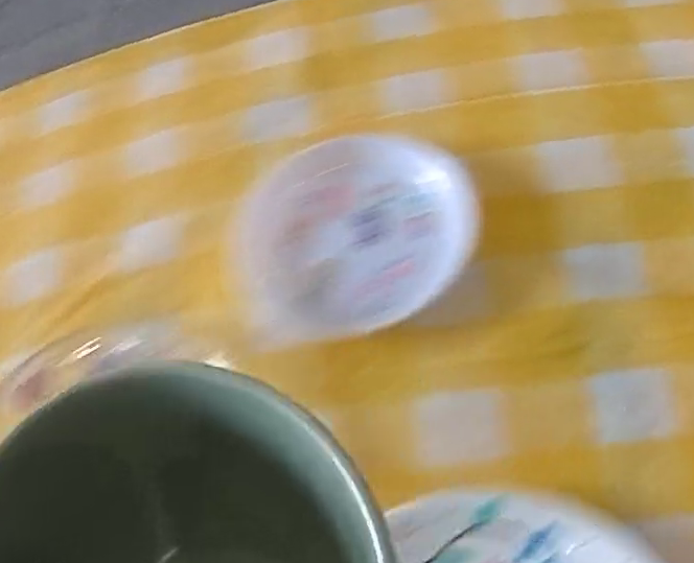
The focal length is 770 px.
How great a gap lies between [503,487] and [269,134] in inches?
8.01

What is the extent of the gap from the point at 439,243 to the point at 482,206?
0.095 ft

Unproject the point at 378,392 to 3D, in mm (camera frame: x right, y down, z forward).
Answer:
(12, 42, 296)

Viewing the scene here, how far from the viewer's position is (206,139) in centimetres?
38.5

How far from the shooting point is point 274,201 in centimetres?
34.6

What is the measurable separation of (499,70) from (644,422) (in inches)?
7.26

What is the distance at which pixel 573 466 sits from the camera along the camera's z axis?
26.5 cm

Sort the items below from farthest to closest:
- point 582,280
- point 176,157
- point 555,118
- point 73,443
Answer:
point 176,157 > point 555,118 > point 582,280 > point 73,443

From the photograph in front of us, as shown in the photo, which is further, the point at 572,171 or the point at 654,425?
the point at 572,171

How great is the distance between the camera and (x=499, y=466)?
0.271m

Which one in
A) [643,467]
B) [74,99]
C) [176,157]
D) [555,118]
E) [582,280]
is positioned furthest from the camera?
[74,99]

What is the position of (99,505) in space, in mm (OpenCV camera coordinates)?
(-49, 42, 143)

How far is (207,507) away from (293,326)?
0.173 metres

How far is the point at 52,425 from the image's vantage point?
0.447 feet

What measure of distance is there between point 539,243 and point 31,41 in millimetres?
1142

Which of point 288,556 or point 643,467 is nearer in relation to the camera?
point 288,556

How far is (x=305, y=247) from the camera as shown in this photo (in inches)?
13.17

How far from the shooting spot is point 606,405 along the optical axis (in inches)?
10.75

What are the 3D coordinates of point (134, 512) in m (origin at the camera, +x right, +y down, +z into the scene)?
(-0.042, 0.044, 0.145)

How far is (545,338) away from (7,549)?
0.702 feet

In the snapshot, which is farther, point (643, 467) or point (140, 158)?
point (140, 158)

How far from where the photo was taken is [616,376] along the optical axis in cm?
27.7

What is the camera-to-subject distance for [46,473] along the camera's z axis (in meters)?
0.138
